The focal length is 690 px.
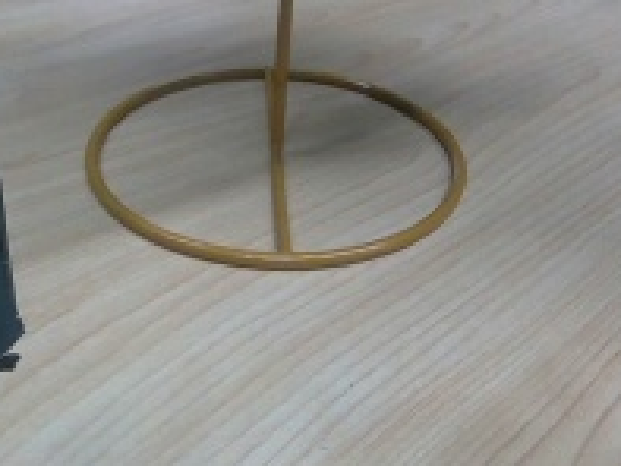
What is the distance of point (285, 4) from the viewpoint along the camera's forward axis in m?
0.26

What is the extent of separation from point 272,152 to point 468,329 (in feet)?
0.39

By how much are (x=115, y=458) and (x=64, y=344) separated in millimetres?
43

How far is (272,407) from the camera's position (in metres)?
0.19

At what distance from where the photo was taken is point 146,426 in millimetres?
181

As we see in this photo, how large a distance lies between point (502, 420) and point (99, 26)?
1.080 feet

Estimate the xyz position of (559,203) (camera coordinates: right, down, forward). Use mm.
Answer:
(100, -13, 281)

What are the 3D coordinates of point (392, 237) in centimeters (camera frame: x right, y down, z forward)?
(2.9, 0.1, 24.7)

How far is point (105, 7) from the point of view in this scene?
0.43 meters

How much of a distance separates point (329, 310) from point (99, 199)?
0.10 meters

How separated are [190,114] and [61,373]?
161 mm

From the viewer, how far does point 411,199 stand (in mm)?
274

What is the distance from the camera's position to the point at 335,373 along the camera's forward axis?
20.1 cm

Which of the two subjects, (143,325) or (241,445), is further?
(143,325)

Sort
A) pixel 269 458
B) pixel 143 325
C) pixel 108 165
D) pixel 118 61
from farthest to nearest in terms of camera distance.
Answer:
pixel 118 61 > pixel 108 165 > pixel 143 325 > pixel 269 458

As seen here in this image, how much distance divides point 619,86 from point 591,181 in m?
0.12

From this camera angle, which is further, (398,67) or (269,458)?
(398,67)

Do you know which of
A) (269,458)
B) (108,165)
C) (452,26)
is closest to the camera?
(269,458)

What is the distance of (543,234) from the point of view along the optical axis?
0.863ft

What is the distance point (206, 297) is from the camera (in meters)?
0.22

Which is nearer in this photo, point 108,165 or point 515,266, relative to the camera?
point 515,266

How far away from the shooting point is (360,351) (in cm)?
20.8

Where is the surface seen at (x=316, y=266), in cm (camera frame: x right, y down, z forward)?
(0.2, 1.1, 23.6)
